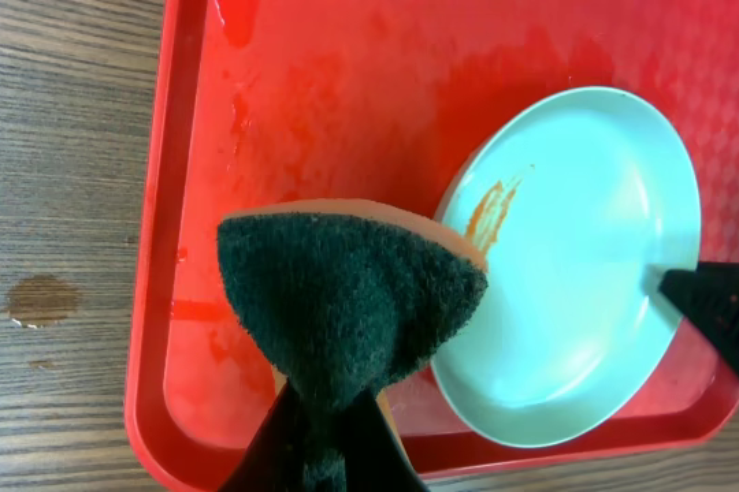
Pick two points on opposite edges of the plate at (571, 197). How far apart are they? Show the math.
Physical span ≈ 18.6 cm
Opposite edges: (560, 442), (573, 91)
Apparent span = √((573 − 560)² + (442 − 91)²) = 351 px
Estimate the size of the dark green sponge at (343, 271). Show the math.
Physical span ≈ 3.7 cm
Opposite edges: (302, 213), (413, 370)
Apparent span = √((413 − 302)² + (370 − 213)²) = 192 px
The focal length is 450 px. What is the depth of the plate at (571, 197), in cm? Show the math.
Depth = focal length × physical span / apparent span = 450 × 18.6 / 351 = 23.8 cm
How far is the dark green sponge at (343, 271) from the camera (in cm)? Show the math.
Depth = focal length × physical span / apparent span = 450 × 3.7 / 192 = 8.7 cm
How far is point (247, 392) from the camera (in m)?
0.192
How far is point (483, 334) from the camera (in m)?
0.234
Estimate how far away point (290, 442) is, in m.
0.069
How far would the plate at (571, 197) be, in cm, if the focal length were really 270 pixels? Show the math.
Depth = focal length × physical span / apparent span = 270 × 18.6 / 351 = 14.3 cm
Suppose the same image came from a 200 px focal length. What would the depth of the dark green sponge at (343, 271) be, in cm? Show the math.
Depth = focal length × physical span / apparent span = 200 × 3.7 / 192 = 3.9 cm
